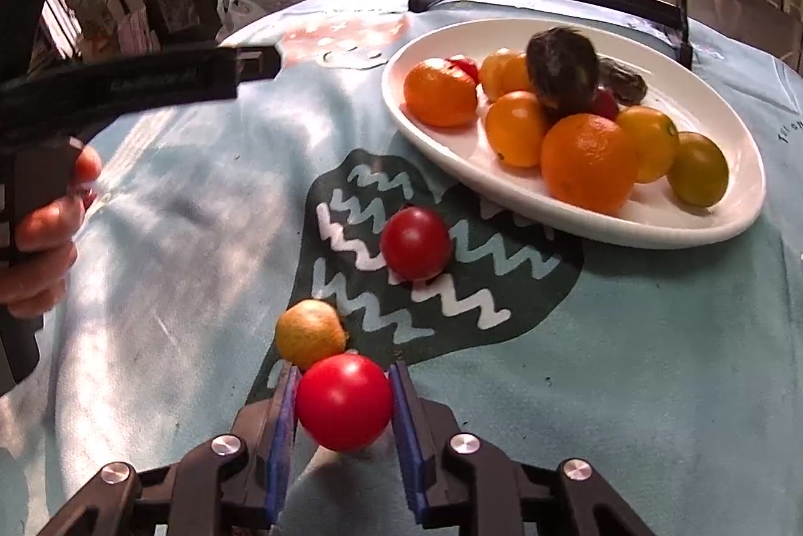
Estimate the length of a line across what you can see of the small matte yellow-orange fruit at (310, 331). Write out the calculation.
Real size ≈ 2.7 cm
Edge pixels: (276, 349), (340, 317)
Size in the image = √((340 − 276)² + (349 − 317)²) = 72 px
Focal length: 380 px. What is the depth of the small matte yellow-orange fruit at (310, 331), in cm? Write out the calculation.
Distance from the camera = focal length × real size ÷ size in the image = 380 × 2.7 ÷ 72 = 14.2 cm
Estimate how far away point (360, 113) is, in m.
0.25
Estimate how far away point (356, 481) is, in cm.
11.8
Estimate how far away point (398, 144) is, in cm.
21.3
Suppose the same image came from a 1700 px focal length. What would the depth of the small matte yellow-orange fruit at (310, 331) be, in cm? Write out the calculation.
Distance from the camera = focal length × real size ÷ size in the image = 1700 × 2.7 ÷ 72 = 63.8 cm
